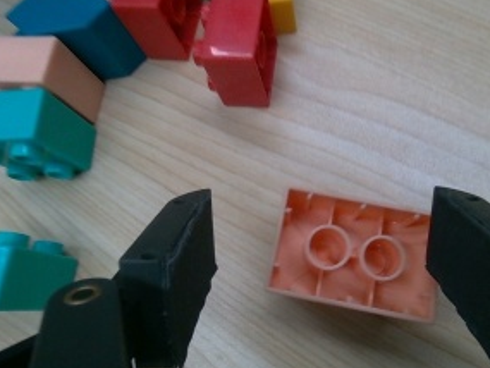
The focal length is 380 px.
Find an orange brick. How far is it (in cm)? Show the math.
Position in the image: (353, 255)
Endpoints: (279, 239), (425, 268)
Size in the image = sqrt((425 - 279)^2 + (268 - 239)^2) = 149 px
Actual size: about 4.3 cm
Depth = focal length * actual size / size in the image = 380 * 4.3 / 149 = 11.0 cm
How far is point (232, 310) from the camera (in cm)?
12.9
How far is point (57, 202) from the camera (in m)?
0.149
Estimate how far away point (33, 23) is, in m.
0.137
